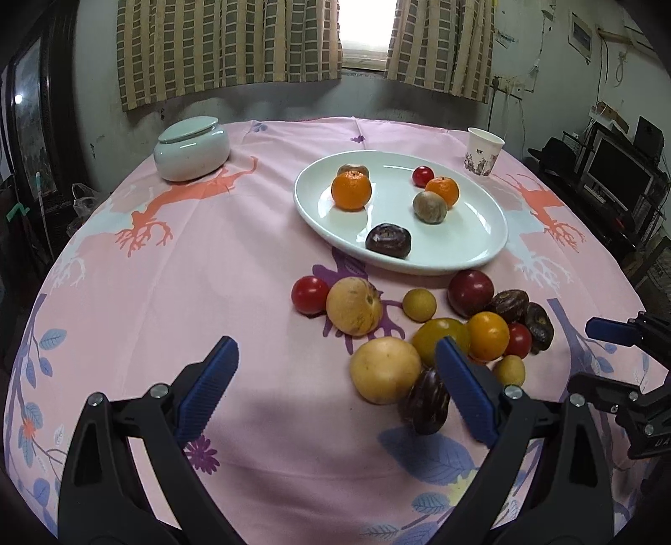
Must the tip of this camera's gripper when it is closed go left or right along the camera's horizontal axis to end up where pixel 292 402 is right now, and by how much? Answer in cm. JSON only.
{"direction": "left", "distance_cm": 2.8}

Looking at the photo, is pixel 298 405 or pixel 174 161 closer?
pixel 298 405

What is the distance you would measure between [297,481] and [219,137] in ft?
1.46

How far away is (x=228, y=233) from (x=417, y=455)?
0.27 m

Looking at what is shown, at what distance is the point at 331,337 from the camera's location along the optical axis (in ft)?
0.61

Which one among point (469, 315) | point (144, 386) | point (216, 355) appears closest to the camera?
point (216, 355)

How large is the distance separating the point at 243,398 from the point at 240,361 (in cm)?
2.8

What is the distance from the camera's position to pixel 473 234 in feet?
0.90

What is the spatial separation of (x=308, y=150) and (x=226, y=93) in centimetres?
72.9

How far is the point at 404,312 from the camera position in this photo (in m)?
0.20

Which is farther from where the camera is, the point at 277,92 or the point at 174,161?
the point at 277,92

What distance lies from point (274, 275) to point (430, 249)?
0.511ft

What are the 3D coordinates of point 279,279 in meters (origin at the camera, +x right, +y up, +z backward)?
(-0.049, -0.012, -0.222)

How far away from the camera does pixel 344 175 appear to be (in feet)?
0.91

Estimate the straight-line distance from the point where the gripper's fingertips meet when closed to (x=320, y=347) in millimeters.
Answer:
57

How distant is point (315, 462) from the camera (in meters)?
0.12

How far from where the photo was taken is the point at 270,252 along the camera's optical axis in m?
0.24

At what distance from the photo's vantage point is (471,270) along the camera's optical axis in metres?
0.20

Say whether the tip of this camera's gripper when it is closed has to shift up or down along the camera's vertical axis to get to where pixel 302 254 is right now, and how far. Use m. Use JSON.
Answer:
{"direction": "up", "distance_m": 0.045}

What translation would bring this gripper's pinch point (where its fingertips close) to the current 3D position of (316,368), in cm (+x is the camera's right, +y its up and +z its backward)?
(-1.3, -3.7, -3.9)

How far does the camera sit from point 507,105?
2.862 feet

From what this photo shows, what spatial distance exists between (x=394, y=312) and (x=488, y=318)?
7.7 cm

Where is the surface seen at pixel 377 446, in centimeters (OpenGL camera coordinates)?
(2.7, -11.4, -13.2)

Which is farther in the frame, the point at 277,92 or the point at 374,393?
the point at 277,92

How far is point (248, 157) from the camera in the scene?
0.39 m

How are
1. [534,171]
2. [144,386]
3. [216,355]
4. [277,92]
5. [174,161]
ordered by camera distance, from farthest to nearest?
[534,171]
[277,92]
[174,161]
[144,386]
[216,355]

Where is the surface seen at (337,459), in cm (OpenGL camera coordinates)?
(0.1, -11.8, -12.5)
